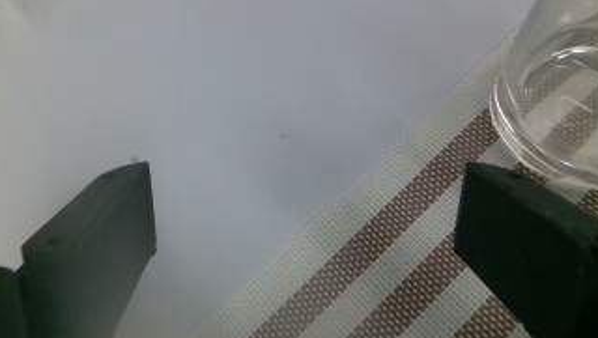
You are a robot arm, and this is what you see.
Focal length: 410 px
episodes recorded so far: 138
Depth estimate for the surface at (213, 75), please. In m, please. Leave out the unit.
0.184
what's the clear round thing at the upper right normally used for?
It looks like a drinking glass or similar container, normally used for holding drinks.
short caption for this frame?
Open gripper above a white tabletop
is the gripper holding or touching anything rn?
No, the jaws are open with nothing between them.
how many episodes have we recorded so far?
138 episodes
